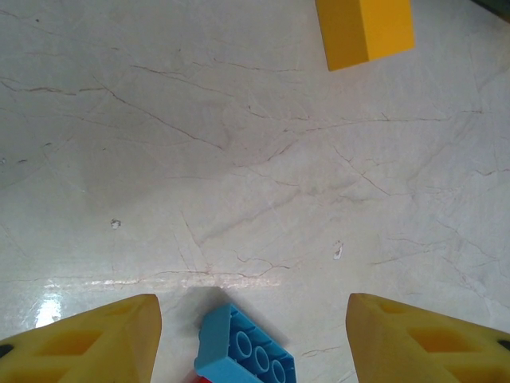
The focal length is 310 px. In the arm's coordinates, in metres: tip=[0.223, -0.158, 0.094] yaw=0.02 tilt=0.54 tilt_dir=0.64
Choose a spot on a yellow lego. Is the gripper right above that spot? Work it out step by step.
Yellow lego: pixel (363, 31)
Going straight down, the gripper lands at: (186, 240)
Gap right in the picture ~ 0.079 m
Gap up in the picture ~ 0.101 m
Picture right, in the arm's axes = (cos(yaw), sin(yaw)) = (cos(0.02), sin(0.02)) = (1.000, 0.020)
Picture up, in the arm's axes = (-sin(yaw), cos(yaw)) = (-0.020, 1.000)
Move = gap right * picture right + gap up * picture up = 0.079 * (1.000, 0.020) + 0.101 * (-0.020, 1.000) = (0.077, 0.103) m
New position = tip + move = (0.223, -0.158) + (0.077, 0.103) = (0.300, -0.055) m
Length of the move = sqrt(0.077**2 + 0.103**2) = 0.129 m
Lined up (within 0.02 m)? 0.129 >= 0.02, so no
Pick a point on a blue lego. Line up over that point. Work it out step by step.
Blue lego: pixel (237, 353)
Going straight down, the gripper lands at: (186, 240)
Gap right in the picture ~ 0.017 m
Gap up in the picture ~ -0.053 m
Picture right, in the arm's axes = (cos(yaw), sin(yaw)) = (cos(0.02), sin(0.02)) = (1.000, 0.020)
Picture up, in the arm's axes = (-sin(yaw), cos(yaw)) = (-0.020, 1.000)
Move = gap right * picture right + gap up * picture up = 0.017 * (1.000, 0.020) + (-0.053) * (-0.020, 1.000) = (0.018, -0.053) m
New position = tip + move = (0.223, -0.158) + (0.018, -0.053) = (0.241, -0.211) m
Length of the move = sqrt(0.018**2 + (-0.053)**2) = 0.056 m
Lined up already (within 0.02 m)? 0.056 >= 0.02, so no
